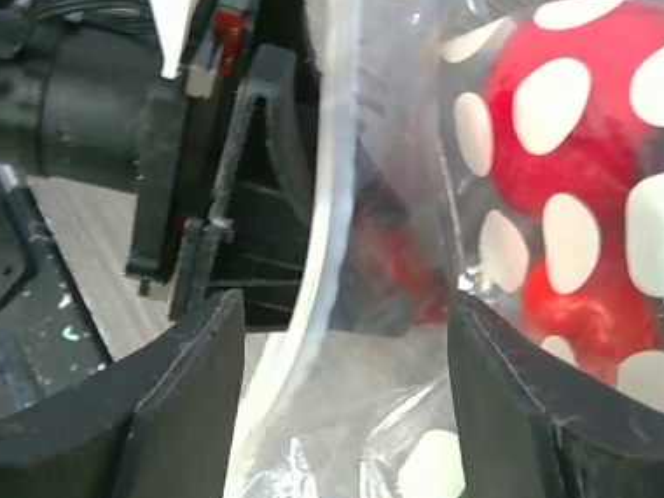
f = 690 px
(1) Range to the spot at (208, 203)? Use a full sentence.
Solution: The spot at (208, 203) sits 208mm from the camera.
(2) Need depth of the spot at (626, 42) from the camera. Use a full sentence.
Solution: From the viewpoint of this photo, the spot at (626, 42) is 183mm away.
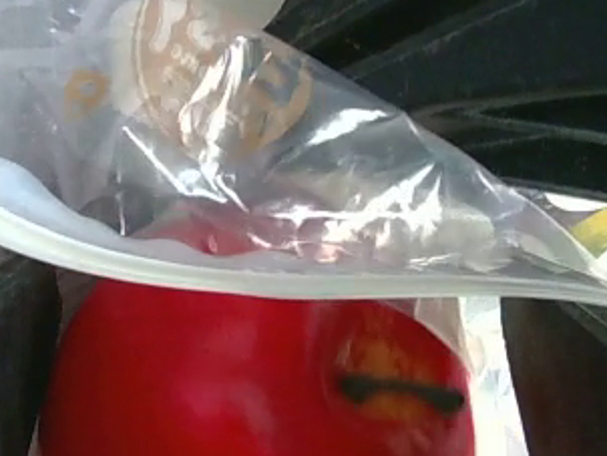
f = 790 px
(3) Range to the spot at (318, 73)? Use a full sentence.
Solution: The spot at (318, 73) sits 105mm from the camera.
(4) Need depth of the spot at (294, 157) from the camera. Use a full sentence.
Solution: From the viewpoint of this photo, the spot at (294, 157) is 106mm away.
